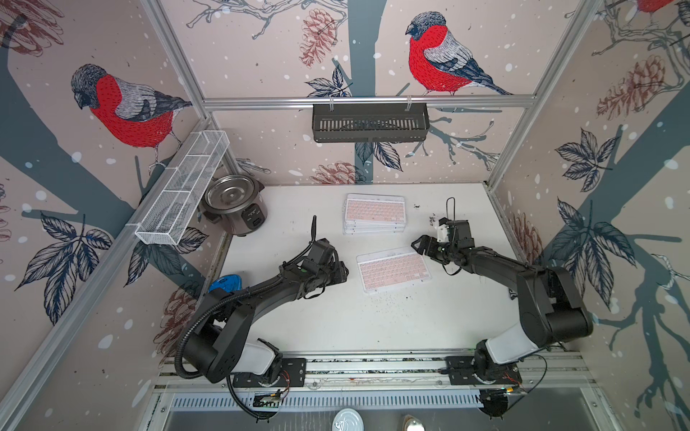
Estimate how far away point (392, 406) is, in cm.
70.0
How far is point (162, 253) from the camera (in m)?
0.780
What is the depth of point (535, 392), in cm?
70.7
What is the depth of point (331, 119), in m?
0.958
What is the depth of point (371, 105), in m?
0.931
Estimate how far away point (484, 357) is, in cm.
66.2
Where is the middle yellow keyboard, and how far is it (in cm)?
(376, 229), 105.8 cm
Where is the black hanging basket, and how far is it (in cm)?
(331, 123), 95.7 cm
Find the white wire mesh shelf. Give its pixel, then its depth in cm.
(177, 196), 77.3 cm
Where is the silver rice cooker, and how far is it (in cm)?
(235, 202), 100.6 cm
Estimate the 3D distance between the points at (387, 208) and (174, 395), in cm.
89.9
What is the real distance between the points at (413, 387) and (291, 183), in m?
0.941
